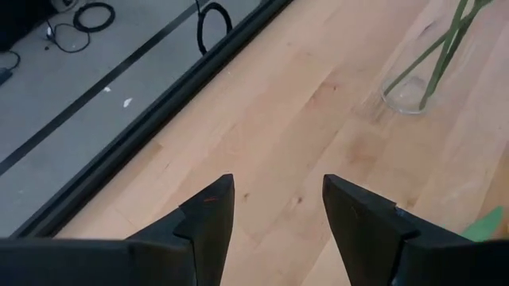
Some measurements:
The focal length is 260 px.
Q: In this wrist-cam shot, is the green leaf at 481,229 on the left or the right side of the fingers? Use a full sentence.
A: To bring the tool in line with the green leaf at 481,229, nudge it right.
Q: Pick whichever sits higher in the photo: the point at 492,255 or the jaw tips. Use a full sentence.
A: In the photo, the jaw tips appear higher than the point at 492,255.
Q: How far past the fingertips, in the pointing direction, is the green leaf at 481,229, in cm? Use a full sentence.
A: The green leaf at 481,229 lies ahead of the gripper tips, along the gripper axis, by 7.1 centimetres.
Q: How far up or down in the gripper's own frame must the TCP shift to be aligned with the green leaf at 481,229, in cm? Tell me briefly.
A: The gripper should go 7.7 centimetres down.
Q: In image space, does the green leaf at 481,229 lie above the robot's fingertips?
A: No.
